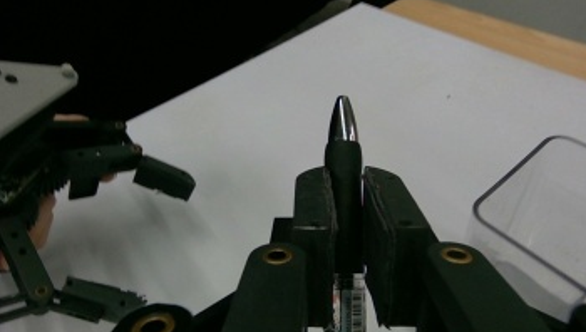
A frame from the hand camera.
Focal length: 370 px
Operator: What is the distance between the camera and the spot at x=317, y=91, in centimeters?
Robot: approx. 38.2cm
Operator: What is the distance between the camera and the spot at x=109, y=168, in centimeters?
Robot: approx. 24.4cm
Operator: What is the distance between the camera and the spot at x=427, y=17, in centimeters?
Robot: approx. 48.7cm
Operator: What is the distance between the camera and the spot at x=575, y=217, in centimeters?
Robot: approx. 16.1cm
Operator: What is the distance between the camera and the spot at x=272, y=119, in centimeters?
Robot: approx. 36.2cm
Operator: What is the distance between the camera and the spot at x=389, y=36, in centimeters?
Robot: approx. 43.5cm
